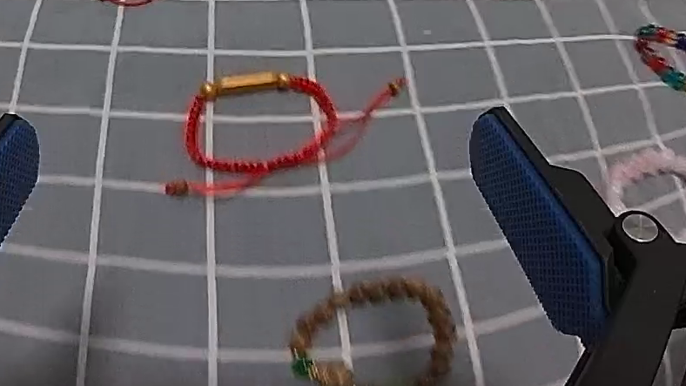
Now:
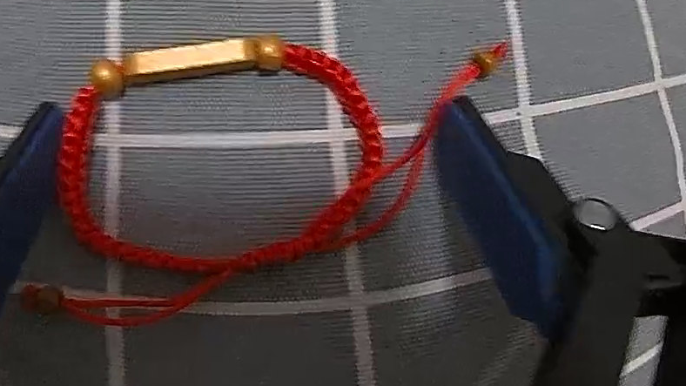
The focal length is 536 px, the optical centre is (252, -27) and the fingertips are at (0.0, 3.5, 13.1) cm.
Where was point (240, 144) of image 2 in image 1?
[270, 120]
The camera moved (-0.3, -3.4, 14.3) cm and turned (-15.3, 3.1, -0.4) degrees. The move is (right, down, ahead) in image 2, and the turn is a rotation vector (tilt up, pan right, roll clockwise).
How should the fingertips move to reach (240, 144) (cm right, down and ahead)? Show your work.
Match in image 1: (270, 120)
Lens distortion: small
Without the rotation = (270, 120) rotated by (15.3, -3.1, 0.4) degrees = (240, -27)
Disparity in y = -27 - 144 = -171 px
Pixels from centre = -27 - (-27) = 0 px
Depth = (focal length · move down - pixels from centre · move ahead) / disparity = (536 · (-3.4) - 0 · 14.3) / (-171) = (-1822.4 - 0) / (-171) = -1822.4 / (-171) = 10.7 cm
Right of the camera = (x - centre x) · depth / focal length = (240 - 252) · 10.7 / 536 = -0.2 cm
Down from the camera = (y - centre y) · depth / focal length = (144 - (-27)) · 10.7 / 536 = 3.4 cm
Offset = (right, down, depth) - fingertips = (-0.2, 3.4, 10.7) - (0.0, 3.5, 13.1) = (-0.2, -0.1, -2.4) cm
Would closing now pinch that exact spot? yes
